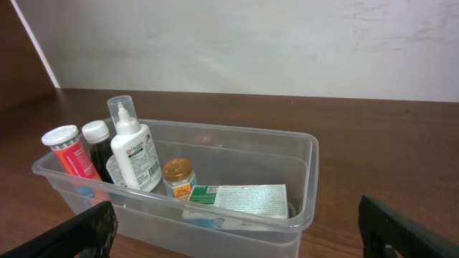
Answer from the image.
Lateral offset, tool tip to the gold-lidded jar @ (x=179, y=176)? Round it. Don't use digits.

Left: six centimetres

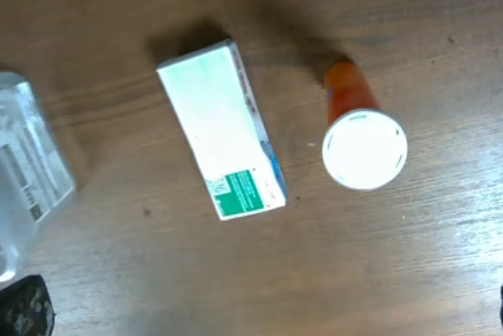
Lateral offset, tool tip to the white-and-green carton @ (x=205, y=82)? Round it. Don't use digits.

Left: four centimetres

